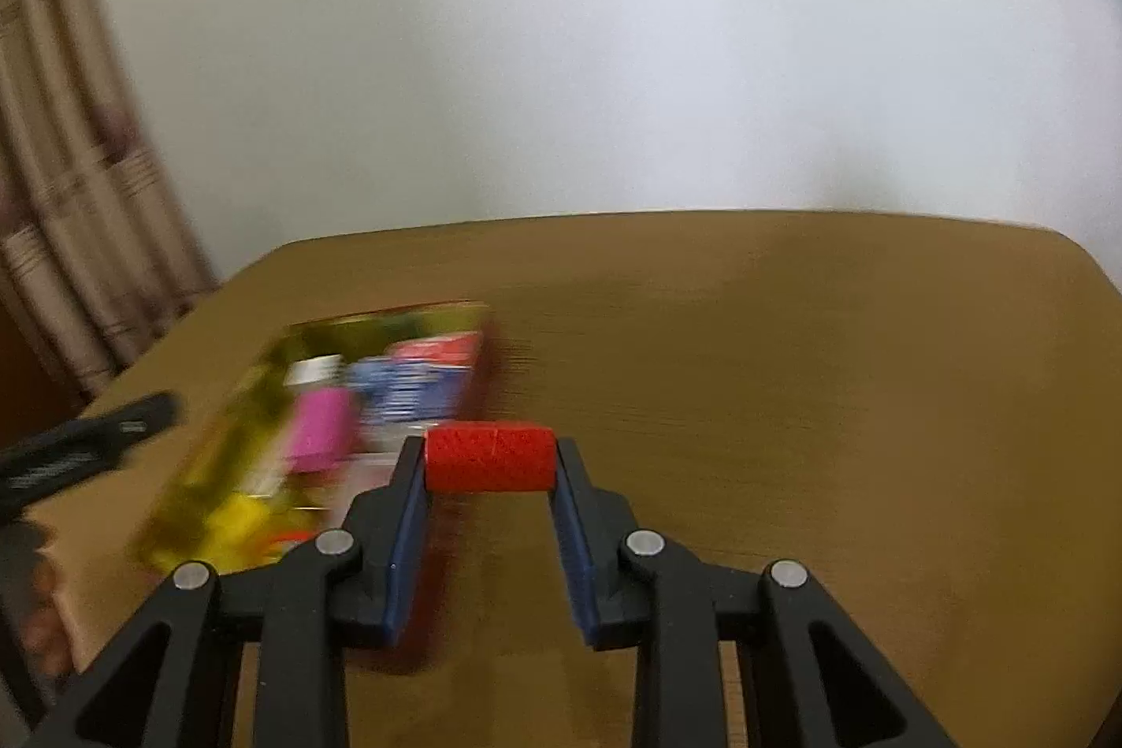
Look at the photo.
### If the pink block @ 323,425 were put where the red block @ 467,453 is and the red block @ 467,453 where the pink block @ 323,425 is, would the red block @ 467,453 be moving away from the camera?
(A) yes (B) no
A

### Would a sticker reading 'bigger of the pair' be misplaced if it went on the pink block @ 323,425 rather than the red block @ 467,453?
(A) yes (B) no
B

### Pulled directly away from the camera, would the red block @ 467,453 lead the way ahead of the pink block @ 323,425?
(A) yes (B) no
B

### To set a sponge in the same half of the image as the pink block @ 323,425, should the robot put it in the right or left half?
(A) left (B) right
A

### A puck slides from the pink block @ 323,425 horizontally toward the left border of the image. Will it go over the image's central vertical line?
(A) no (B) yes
A

